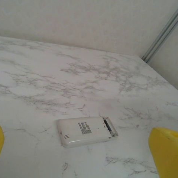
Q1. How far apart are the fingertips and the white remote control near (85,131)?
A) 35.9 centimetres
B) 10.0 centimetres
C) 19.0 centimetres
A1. C) 19.0 centimetres

